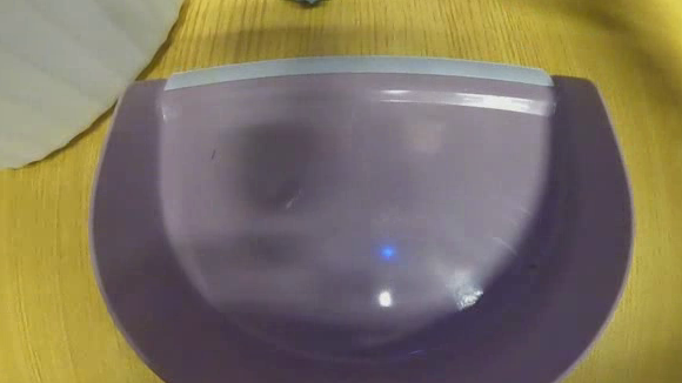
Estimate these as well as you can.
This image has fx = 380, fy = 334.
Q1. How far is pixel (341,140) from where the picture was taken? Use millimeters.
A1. 148 mm.

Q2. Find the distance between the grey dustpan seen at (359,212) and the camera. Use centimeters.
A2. 14.4 cm.

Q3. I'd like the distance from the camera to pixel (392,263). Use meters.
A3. 0.140 m.

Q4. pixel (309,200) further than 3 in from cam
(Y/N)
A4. Y.

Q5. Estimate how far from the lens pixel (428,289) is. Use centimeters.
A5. 13.7 cm.

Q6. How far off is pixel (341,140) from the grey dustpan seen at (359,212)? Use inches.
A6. 1.3 in.

